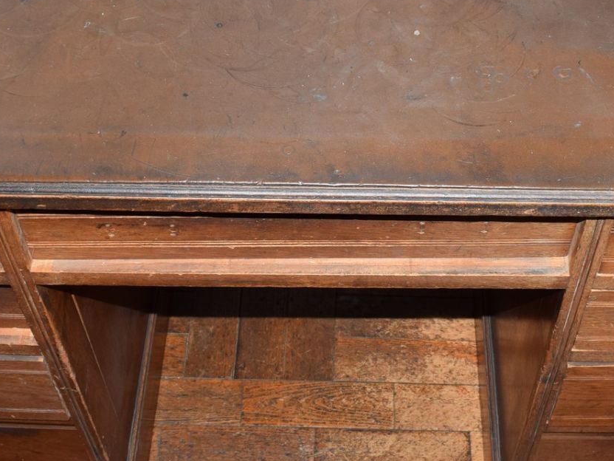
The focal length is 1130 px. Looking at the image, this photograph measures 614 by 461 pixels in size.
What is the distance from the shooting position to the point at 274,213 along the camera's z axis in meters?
1.22

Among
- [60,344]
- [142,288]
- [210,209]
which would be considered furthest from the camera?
[142,288]

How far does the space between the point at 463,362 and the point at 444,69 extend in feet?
3.09

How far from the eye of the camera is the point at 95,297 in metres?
1.69

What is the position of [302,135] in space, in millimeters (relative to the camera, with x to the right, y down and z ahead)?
(-5, -103, 1219)

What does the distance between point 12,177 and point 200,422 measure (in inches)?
37.0

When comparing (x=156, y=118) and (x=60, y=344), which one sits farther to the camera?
(x=60, y=344)

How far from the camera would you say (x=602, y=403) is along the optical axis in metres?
1.57

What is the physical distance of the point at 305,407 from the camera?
6.74ft

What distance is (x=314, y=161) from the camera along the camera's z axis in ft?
3.93

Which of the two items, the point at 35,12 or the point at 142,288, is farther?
the point at 142,288

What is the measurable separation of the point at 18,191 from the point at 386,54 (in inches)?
17.2

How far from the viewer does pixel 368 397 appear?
2.06 meters

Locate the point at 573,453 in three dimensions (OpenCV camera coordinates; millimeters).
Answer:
(398, 330, 1699)

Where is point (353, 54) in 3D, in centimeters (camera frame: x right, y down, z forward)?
(5, -20, 129)

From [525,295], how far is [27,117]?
2.80ft

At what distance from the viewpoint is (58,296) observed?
58.4 inches

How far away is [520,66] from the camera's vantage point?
1.27m

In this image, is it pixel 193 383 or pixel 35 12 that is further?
pixel 193 383

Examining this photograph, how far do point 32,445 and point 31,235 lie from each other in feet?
1.74

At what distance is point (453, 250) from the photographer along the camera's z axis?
1.33 meters

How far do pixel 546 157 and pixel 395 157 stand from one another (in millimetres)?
162

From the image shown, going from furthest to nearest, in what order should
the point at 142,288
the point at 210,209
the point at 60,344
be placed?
the point at 142,288 > the point at 60,344 > the point at 210,209
